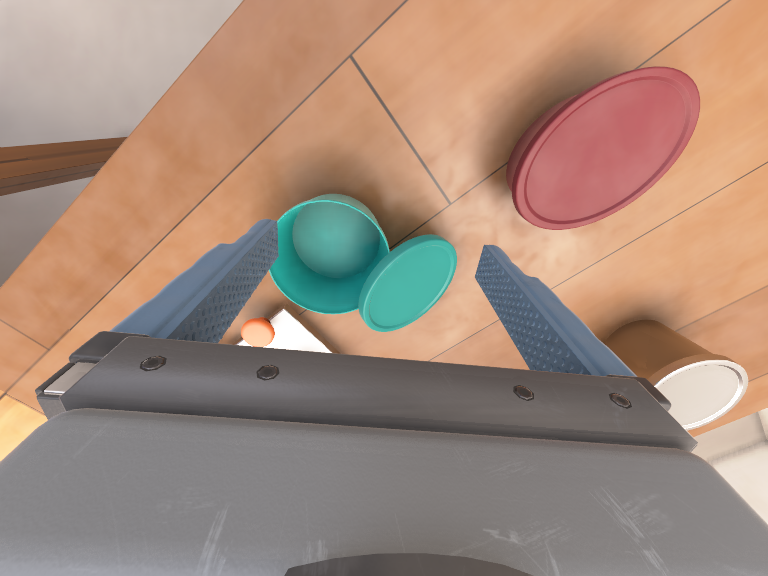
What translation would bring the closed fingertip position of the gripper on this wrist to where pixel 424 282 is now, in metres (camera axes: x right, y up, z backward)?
(0.039, -0.019, -0.090)

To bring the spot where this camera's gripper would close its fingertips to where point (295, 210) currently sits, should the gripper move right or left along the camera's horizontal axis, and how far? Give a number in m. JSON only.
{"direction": "left", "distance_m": 0.071}

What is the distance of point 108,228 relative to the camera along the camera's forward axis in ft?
0.980

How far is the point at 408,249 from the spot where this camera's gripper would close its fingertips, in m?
0.049

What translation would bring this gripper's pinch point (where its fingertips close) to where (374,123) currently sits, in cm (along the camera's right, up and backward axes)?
(-0.6, 10.9, -5.5)

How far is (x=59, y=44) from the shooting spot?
2.729 feet

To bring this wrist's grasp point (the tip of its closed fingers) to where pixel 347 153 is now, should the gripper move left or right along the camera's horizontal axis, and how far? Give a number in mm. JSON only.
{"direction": "left", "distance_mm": 29}

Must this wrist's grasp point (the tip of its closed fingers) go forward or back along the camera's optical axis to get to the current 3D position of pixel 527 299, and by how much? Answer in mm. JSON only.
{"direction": "back", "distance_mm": 61}

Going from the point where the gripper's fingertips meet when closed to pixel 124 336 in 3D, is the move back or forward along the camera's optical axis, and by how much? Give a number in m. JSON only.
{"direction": "back", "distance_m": 0.118}

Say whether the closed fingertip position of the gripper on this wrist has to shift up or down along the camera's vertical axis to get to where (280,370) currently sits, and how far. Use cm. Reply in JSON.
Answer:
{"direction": "down", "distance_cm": 4.3}

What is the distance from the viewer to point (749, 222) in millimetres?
307

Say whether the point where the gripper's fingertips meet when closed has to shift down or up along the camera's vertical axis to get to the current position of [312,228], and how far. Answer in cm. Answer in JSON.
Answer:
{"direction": "up", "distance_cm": 3.1}

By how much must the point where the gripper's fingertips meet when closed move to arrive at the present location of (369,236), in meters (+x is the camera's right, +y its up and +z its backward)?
(-0.012, 0.024, -0.098)

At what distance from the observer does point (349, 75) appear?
0.808 ft

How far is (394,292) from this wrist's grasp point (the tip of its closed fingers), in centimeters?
7.9

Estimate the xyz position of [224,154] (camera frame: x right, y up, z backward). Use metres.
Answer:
(-0.134, 0.112, -0.271)

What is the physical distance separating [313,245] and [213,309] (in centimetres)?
19.5

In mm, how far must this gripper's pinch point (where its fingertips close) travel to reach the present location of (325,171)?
115

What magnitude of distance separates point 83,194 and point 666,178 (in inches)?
20.28

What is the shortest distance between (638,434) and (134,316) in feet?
0.444
